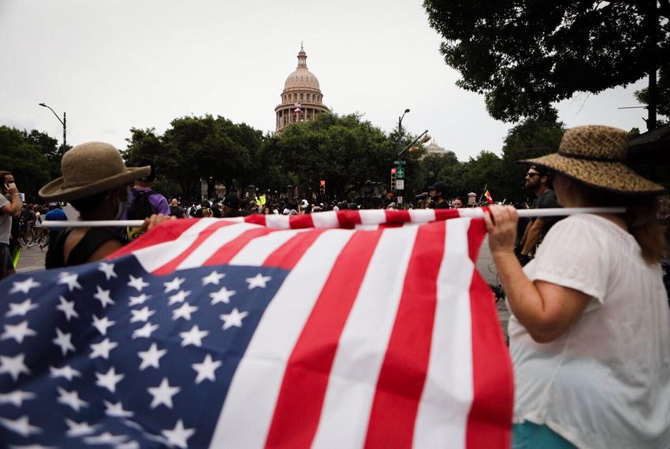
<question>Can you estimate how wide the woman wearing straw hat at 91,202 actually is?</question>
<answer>0.44 m</answer>
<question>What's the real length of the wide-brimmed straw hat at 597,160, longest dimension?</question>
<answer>0.42 m</answer>
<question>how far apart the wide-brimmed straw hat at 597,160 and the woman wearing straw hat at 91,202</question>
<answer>1.61 m</answer>
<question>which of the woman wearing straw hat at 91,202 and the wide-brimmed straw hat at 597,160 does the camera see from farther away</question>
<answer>the woman wearing straw hat</answer>
